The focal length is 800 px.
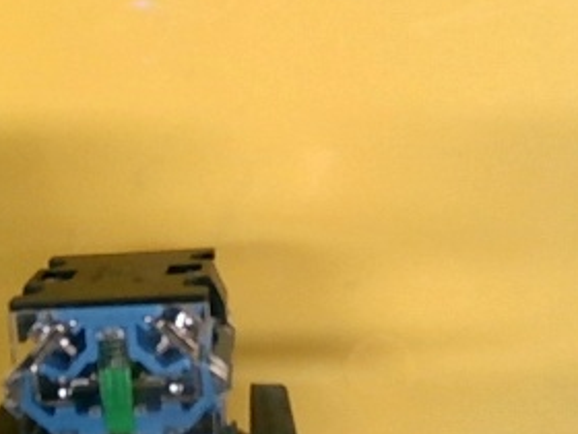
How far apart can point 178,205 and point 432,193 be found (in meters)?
0.056

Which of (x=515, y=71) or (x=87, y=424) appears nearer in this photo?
(x=87, y=424)

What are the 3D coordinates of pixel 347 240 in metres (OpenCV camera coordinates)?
(0.013, 0.005, 0.183)

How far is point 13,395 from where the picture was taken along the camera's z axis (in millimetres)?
127

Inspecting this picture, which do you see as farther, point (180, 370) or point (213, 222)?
point (213, 222)

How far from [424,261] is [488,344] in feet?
0.087

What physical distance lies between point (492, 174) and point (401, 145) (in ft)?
0.072

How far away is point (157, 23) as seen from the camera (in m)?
0.162

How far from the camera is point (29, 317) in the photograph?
12.5 cm

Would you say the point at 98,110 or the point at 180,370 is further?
the point at 98,110

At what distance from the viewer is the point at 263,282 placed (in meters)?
0.183

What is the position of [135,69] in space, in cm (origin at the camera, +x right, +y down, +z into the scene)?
(-3.2, -3.1, 16.4)

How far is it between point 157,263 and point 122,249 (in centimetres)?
2.9

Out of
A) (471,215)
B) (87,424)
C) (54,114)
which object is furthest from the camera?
(471,215)

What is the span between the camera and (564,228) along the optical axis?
0.191 m

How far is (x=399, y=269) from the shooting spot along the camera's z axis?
0.187 meters

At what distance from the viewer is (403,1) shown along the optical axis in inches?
6.66

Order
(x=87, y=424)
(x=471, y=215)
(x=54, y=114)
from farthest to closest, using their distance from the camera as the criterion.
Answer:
(x=471, y=215) → (x=54, y=114) → (x=87, y=424)

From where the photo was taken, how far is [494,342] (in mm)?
197

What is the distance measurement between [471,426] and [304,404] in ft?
0.136

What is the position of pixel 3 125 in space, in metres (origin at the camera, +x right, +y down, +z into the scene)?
(-0.061, -0.019, 0.163)

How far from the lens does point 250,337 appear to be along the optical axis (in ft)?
0.612

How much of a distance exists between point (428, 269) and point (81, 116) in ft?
0.280
